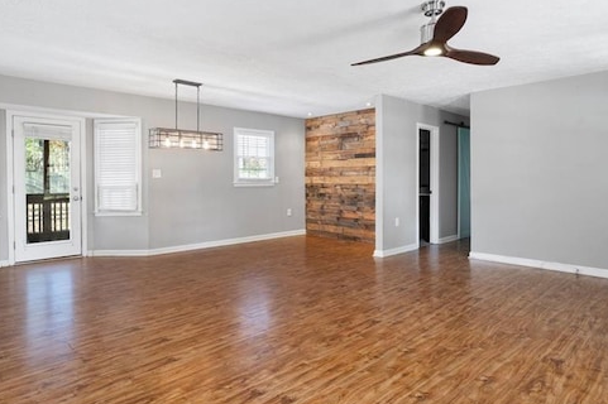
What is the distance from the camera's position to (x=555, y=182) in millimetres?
5129

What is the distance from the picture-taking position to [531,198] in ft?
17.5

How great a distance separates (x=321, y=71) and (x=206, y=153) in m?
3.03

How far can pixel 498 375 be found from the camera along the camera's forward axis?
2479mm

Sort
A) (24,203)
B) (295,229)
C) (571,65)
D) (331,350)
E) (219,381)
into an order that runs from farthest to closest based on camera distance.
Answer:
(295,229) > (24,203) > (571,65) > (331,350) > (219,381)

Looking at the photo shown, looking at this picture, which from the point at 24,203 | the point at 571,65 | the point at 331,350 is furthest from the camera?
the point at 24,203

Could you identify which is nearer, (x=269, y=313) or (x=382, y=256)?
(x=269, y=313)

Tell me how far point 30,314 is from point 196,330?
1606mm

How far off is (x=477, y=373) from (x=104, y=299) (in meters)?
3.41

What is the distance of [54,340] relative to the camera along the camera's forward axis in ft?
9.74

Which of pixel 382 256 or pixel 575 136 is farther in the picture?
pixel 382 256

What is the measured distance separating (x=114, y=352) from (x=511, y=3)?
150 inches

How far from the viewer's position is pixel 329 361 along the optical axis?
2644mm

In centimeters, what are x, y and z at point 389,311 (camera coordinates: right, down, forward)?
(78, 99, 362)

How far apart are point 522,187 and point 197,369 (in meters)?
4.86

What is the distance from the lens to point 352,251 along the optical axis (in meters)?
6.52

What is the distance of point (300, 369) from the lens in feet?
8.32

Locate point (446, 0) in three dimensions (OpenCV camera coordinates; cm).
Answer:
(102, -144, 273)

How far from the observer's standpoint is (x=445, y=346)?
2883mm

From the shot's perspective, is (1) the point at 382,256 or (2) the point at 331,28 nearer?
(2) the point at 331,28

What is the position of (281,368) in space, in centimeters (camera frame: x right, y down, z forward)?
(-15, 106, 255)

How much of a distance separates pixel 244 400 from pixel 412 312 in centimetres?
192

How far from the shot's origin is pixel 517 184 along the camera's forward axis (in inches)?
215
